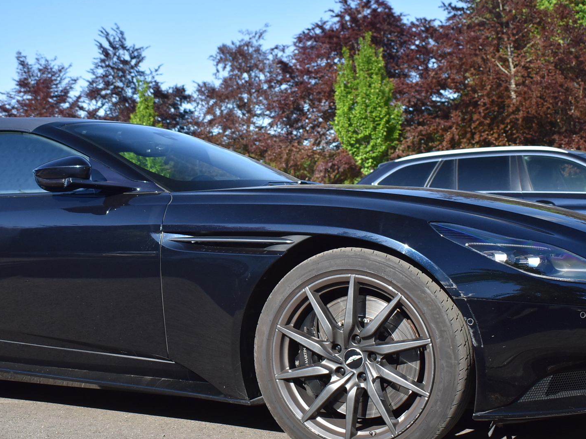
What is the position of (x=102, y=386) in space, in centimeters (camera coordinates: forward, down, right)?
(336, 70, -79)

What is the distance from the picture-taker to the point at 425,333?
283 cm

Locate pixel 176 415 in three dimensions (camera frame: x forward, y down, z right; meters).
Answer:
(3.67, 0.88, -0.53)

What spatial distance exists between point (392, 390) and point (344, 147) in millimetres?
21123

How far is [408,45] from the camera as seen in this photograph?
27.7m

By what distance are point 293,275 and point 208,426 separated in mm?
916

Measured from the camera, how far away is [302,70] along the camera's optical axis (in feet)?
92.3

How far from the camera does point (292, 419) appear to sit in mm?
2982

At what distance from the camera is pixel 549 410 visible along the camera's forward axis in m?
2.78

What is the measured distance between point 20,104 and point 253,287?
31.5 meters

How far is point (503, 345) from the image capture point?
8.99ft

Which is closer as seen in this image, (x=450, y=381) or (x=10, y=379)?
(x=450, y=381)

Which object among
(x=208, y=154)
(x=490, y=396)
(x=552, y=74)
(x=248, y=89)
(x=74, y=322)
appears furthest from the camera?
(x=248, y=89)

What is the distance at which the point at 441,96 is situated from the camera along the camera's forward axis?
79.3 feet

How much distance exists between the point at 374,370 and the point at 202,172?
1.32 meters

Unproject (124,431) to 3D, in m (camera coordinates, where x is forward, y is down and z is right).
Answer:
(3.40, 0.89, -0.71)

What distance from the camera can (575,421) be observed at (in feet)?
11.5

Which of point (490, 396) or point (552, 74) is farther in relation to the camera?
point (552, 74)

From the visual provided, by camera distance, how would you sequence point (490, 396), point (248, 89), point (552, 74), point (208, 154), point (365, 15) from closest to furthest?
point (490, 396) < point (208, 154) < point (552, 74) < point (365, 15) < point (248, 89)

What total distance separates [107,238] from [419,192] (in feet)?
4.25

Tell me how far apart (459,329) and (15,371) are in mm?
1939

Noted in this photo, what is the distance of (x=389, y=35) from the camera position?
2751 centimetres
